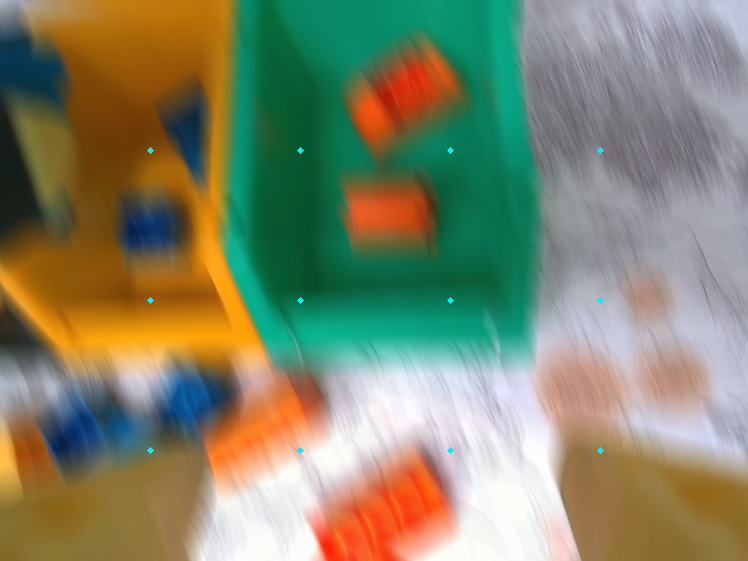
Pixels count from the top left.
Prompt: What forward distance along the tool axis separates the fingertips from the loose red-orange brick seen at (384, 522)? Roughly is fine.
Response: 8 cm

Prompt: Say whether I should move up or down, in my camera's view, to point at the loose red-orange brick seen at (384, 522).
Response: down

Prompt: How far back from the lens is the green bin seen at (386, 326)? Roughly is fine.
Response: 20 cm

